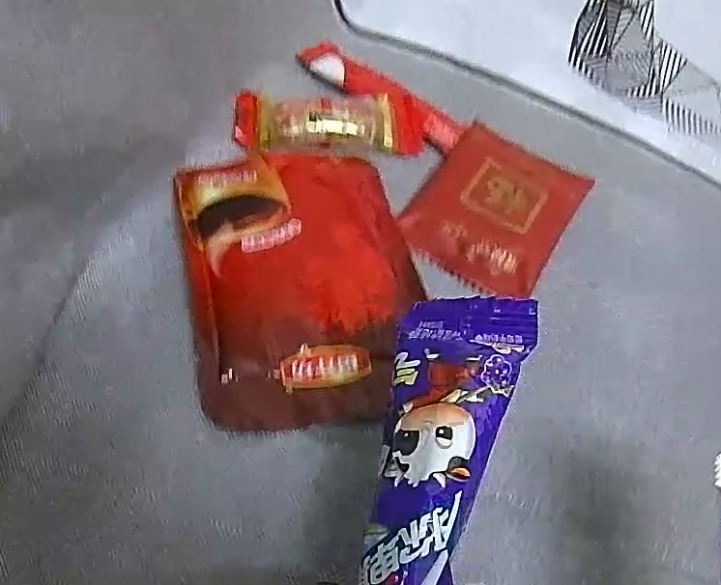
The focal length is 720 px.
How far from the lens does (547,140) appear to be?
0.316 metres

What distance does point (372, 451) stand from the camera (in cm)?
21.1

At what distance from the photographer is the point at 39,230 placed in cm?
20.1

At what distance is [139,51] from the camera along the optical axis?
8.24 inches

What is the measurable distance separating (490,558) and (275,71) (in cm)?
21.6

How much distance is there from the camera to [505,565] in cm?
19.6

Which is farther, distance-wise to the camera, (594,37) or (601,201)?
(594,37)

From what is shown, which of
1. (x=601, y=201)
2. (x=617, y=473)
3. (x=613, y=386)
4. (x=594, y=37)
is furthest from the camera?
(x=594, y=37)

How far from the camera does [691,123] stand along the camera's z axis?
0.350m

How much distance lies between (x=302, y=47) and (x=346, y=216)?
0.338 ft

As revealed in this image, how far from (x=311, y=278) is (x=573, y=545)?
120 mm

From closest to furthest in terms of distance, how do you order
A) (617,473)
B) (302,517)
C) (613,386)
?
(302,517), (617,473), (613,386)

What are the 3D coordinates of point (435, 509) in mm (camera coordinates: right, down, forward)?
(16, 46, 147)

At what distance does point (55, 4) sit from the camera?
0.161 m

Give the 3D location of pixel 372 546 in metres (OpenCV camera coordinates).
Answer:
(0.002, 0.053, 0.144)

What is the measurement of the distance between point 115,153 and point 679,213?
0.796 ft

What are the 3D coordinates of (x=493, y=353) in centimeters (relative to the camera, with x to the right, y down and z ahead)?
(3.2, 1.4, 17.1)

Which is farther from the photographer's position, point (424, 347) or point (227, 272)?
point (227, 272)

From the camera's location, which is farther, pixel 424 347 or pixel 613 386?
pixel 613 386

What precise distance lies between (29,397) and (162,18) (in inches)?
4.89

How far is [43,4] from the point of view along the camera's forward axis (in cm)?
15.7

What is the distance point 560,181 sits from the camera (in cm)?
29.2
